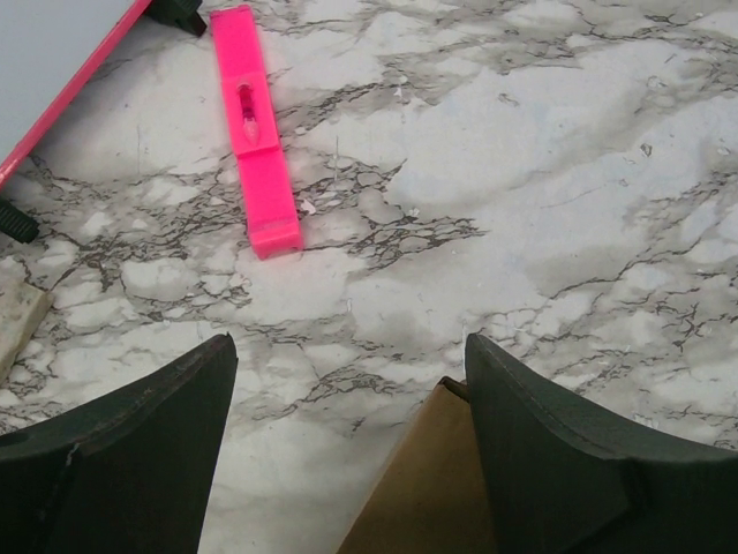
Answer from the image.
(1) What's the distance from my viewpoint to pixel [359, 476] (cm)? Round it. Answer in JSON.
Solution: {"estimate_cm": 22}
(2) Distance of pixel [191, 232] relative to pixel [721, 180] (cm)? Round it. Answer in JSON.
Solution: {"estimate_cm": 28}
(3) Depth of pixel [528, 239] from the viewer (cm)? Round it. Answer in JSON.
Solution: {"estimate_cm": 25}
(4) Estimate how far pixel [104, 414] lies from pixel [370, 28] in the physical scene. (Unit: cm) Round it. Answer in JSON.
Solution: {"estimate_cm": 28}
